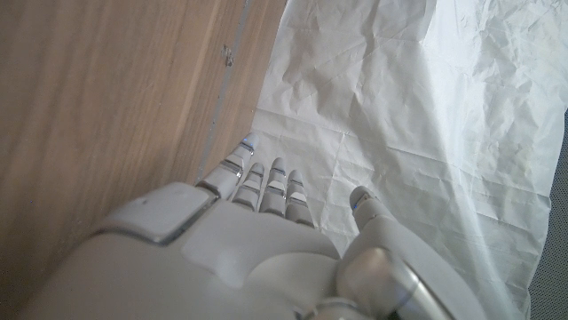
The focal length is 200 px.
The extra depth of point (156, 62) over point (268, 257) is 0.08 m.
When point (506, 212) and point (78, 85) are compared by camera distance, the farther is point (506, 212).
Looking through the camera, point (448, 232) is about 0.49 m away.
